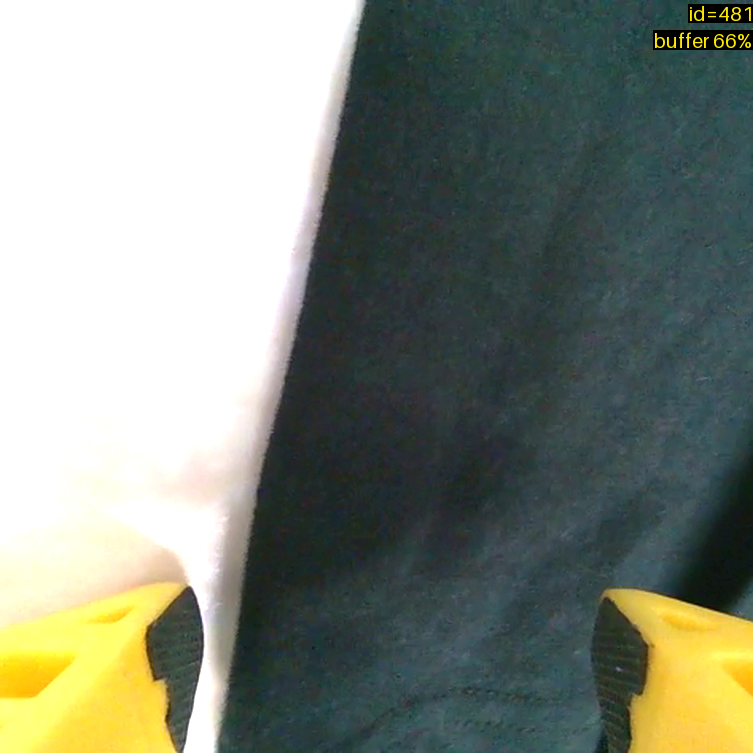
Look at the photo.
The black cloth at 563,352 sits five centimetres from the gripper's fingertips.
